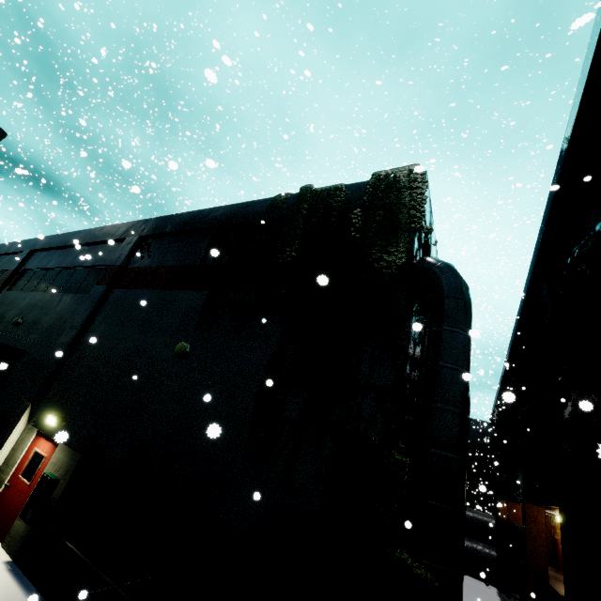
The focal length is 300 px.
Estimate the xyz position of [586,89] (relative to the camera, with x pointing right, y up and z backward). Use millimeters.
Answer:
(7954, 5865, -8359)

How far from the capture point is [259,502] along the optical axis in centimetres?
534

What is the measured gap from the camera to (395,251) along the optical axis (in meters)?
6.57

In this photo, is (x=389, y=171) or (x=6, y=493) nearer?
(x=389, y=171)

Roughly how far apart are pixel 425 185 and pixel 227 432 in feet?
23.4

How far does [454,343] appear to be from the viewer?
6336mm

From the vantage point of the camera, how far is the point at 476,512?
22188 millimetres

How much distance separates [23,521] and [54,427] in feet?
7.62

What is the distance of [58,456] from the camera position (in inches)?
321

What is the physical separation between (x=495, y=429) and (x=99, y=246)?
53.5m

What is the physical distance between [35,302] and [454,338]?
57.9ft

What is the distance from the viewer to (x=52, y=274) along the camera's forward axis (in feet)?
50.7

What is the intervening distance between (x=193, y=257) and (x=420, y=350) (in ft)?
26.1

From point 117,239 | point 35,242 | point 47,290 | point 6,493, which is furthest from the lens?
point 35,242

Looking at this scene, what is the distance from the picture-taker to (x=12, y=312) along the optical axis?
14820mm

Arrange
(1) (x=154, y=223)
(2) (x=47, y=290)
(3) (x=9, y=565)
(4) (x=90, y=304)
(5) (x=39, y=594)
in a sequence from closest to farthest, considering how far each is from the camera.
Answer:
(5) (x=39, y=594), (3) (x=9, y=565), (4) (x=90, y=304), (1) (x=154, y=223), (2) (x=47, y=290)

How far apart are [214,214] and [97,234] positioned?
25.9 ft

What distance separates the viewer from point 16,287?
1673 centimetres

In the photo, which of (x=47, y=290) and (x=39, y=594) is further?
(x=47, y=290)

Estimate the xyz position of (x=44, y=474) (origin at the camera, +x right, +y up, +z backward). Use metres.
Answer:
(-6.62, -4.51, -7.78)

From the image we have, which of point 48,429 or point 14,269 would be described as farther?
point 14,269

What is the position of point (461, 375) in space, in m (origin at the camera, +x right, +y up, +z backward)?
(3.26, -1.51, -6.09)

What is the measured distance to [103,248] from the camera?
1399cm
